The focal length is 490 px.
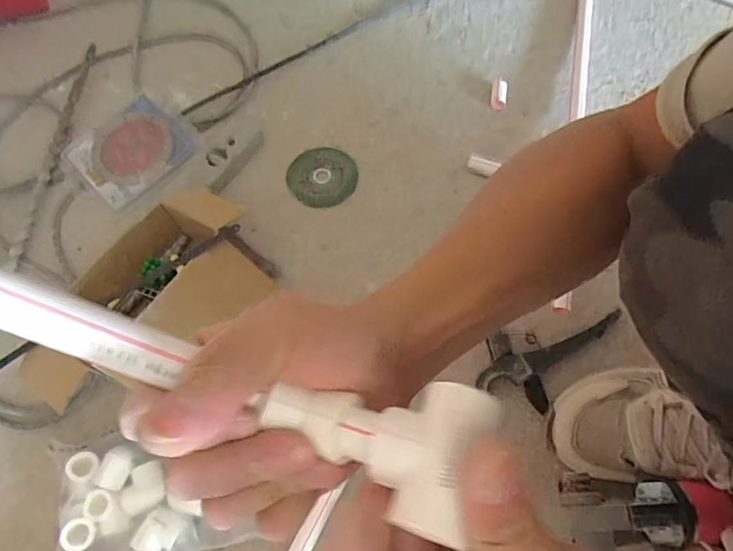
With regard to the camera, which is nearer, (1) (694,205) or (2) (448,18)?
(1) (694,205)

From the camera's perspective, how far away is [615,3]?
2.661ft

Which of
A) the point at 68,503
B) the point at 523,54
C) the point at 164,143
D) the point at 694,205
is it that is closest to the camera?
the point at 694,205

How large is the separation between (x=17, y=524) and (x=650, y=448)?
2.077 feet

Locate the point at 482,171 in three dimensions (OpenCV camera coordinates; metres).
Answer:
(0.153, -0.137, 0.649)

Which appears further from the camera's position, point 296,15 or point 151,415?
point 296,15

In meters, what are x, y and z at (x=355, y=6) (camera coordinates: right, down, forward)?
(-0.018, -0.435, 0.796)

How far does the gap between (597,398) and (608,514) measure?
0.394 ft

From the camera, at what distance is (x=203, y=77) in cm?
74.5

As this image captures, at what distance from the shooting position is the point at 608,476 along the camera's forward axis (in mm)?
489

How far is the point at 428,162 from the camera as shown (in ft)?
2.167

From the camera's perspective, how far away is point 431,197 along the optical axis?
647 mm

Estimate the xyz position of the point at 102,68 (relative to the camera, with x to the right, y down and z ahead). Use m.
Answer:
(-0.385, -0.301, 0.715)

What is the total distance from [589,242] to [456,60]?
0.547 meters

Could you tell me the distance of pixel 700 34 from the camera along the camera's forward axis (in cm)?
82.1

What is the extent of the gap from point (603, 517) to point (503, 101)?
52.7cm

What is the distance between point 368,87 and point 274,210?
229mm

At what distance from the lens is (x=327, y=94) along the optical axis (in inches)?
27.35

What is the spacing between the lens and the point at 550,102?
753 millimetres

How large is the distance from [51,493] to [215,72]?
0.590 meters

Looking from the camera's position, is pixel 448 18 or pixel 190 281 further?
pixel 448 18

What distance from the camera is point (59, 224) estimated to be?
63.9 centimetres

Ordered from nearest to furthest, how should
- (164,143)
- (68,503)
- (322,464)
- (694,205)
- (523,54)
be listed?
(694,205) → (322,464) → (68,503) → (164,143) → (523,54)
